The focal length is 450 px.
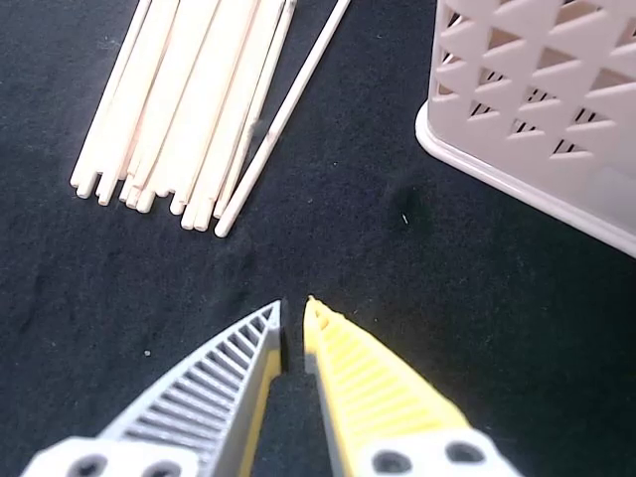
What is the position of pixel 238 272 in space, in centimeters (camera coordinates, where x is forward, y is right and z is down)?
(18.2, -2.8, 1.6)

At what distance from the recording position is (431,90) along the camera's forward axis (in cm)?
16.9

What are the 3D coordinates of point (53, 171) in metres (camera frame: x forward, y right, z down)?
(0.216, -0.121, -0.029)

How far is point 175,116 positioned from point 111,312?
95mm

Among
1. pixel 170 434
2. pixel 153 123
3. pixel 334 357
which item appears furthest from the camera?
pixel 153 123

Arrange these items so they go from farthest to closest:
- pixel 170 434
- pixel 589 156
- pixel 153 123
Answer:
pixel 153 123, pixel 589 156, pixel 170 434

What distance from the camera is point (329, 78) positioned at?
21.4 centimetres

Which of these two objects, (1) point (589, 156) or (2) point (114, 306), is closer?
(1) point (589, 156)

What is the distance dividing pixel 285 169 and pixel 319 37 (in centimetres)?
7.5

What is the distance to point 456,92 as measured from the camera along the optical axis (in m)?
0.160

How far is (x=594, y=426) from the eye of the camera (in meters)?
0.145

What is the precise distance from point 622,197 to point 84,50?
258 mm

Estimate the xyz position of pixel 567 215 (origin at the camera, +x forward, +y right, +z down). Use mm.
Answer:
(170, 98, -7)

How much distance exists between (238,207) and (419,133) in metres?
0.084

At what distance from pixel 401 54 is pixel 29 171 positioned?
186mm

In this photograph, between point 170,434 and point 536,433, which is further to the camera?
point 536,433

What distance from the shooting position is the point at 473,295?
16.6 cm

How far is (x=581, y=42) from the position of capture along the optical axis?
4.46 inches

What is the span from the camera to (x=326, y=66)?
0.217 m

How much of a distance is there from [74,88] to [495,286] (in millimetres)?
223

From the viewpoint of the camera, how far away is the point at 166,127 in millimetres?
214

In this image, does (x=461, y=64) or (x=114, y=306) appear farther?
(x=114, y=306)

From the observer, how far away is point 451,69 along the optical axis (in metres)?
0.152
